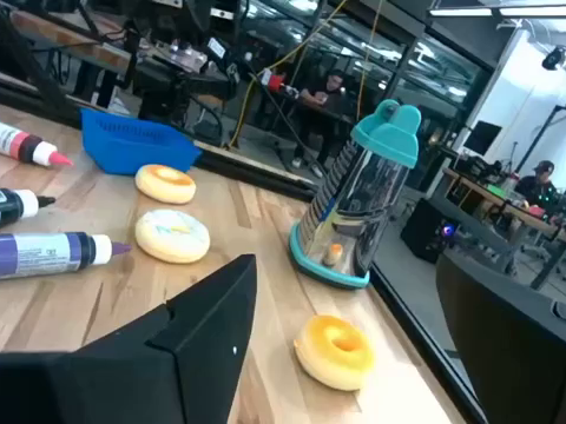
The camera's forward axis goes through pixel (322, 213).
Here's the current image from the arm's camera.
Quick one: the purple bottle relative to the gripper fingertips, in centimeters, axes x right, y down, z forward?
[-24.5, 1.6, 17.7]
